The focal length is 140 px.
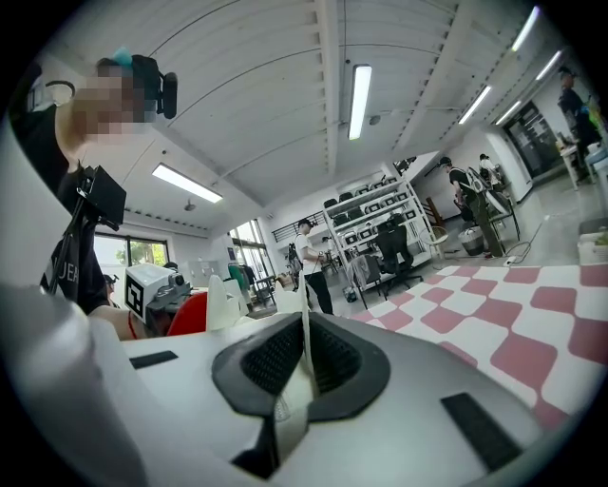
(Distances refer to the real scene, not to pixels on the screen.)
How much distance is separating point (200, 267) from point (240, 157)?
238.9 centimetres

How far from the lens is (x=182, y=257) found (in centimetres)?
272.1

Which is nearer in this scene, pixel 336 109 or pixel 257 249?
pixel 336 109

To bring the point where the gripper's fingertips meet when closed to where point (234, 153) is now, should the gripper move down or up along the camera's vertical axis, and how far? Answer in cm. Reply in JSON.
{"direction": "up", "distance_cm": 142.0}

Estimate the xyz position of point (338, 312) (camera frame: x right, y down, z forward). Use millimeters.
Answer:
(591, 1262, 2366)

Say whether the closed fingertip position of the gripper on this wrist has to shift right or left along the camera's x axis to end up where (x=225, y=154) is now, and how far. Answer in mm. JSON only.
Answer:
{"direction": "left", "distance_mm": 1214}

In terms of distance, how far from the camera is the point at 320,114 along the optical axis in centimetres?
174.1

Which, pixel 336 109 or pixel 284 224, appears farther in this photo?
pixel 284 224

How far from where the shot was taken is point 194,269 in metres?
2.509

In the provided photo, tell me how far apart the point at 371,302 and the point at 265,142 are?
10.089 feet

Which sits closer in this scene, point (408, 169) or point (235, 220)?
point (235, 220)

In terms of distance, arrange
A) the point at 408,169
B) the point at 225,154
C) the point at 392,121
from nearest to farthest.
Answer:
1. the point at 225,154
2. the point at 392,121
3. the point at 408,169

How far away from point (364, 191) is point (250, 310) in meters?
4.406

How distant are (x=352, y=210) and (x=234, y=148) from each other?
2422 millimetres

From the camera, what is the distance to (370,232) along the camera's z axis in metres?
2.779

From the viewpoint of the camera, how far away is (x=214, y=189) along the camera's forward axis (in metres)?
2.427

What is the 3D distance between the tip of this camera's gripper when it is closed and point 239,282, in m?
4.372

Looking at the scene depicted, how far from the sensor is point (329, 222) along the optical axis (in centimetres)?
280.4

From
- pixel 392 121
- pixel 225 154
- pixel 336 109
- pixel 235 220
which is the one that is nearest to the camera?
pixel 336 109

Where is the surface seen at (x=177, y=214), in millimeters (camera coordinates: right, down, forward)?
(-2813, -592, 2503)

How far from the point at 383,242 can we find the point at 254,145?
2469mm

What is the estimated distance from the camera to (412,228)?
3.088 metres

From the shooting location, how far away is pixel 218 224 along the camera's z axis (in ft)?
12.266

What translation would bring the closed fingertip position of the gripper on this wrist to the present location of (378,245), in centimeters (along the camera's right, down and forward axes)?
(112.8, 1.4, 195.4)

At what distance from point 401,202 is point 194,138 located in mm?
3783

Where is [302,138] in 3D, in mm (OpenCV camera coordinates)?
(-48, -1725, 2101)

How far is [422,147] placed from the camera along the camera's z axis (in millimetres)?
3014
